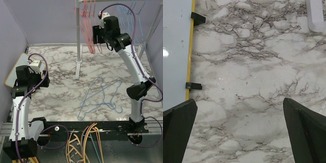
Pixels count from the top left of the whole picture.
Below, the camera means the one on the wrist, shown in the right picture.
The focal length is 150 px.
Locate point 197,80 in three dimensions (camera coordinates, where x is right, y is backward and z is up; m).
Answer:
(-0.106, -0.342, 0.003)

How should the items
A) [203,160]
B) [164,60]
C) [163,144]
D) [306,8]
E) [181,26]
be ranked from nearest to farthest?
[163,144] → [164,60] → [181,26] → [203,160] → [306,8]

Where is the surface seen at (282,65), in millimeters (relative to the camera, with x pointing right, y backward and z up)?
(90, -354, 37)

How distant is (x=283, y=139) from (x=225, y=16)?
319 millimetres

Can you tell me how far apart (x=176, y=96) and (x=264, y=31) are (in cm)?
24.2

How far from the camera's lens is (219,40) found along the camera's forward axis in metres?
0.350

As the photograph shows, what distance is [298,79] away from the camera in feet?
1.162

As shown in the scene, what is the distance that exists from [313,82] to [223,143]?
255 mm

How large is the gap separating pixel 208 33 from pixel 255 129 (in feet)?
0.804

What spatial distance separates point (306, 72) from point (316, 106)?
8.3cm

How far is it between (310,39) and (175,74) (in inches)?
12.45

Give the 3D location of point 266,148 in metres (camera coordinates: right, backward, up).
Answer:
(0.050, -0.341, -0.155)

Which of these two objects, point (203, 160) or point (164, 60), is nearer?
point (164, 60)

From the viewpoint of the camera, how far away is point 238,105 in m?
0.344

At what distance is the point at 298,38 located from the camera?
0.360 meters

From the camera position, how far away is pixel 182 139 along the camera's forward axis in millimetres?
115

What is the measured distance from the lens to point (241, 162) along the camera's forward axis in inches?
13.26

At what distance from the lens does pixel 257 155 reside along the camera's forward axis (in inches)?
13.36

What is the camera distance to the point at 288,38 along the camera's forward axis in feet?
1.177

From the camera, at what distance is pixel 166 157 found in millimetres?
93

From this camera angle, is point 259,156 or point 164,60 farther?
point 259,156

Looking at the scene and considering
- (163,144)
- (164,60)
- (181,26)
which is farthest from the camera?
(181,26)

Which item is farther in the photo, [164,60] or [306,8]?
[306,8]
